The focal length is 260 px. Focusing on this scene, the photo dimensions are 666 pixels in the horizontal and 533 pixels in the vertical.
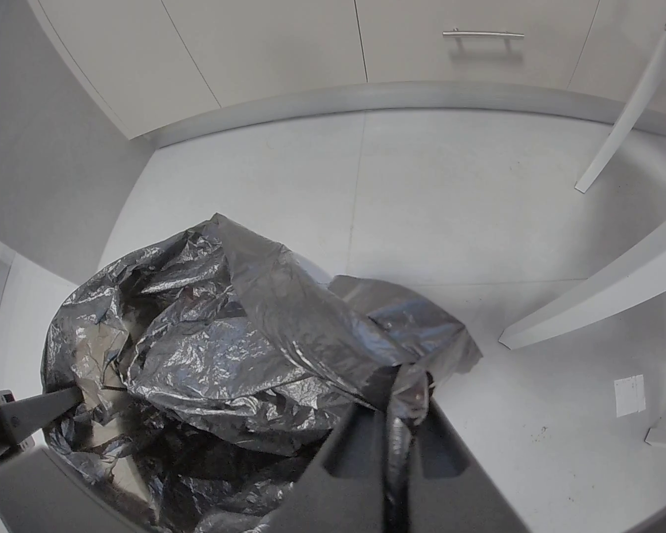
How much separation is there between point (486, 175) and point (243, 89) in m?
0.58

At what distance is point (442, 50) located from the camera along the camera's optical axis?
1.162 ft

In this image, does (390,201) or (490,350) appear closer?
(490,350)

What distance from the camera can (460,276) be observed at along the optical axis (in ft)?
1.23

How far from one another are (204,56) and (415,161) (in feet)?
1.72

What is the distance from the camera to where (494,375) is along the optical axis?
30.6 cm

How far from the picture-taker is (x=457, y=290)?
1.206 feet

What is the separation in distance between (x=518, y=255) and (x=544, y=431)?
0.28 metres

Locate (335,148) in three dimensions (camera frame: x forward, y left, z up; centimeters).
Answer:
(55.6, 0.2, 26.8)

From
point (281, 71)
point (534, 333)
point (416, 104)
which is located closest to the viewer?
point (534, 333)

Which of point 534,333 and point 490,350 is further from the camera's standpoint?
point 490,350

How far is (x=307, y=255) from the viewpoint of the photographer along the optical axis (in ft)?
1.53

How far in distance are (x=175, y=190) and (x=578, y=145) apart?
3.477 feet

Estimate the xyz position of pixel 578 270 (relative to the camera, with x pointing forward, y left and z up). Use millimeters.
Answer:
(310, -412, -16)

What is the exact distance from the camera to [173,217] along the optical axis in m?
0.62

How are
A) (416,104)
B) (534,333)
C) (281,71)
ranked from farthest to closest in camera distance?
(416,104) → (281,71) → (534,333)

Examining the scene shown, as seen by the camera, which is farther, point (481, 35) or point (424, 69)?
point (424, 69)

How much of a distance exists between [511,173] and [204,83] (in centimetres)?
72.5

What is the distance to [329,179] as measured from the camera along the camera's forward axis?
0.52 metres

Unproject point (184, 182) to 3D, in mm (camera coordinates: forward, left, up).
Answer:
(665, 425, 222)

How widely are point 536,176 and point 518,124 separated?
171 millimetres

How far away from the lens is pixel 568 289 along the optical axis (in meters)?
0.31

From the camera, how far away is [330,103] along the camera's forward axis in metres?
0.58
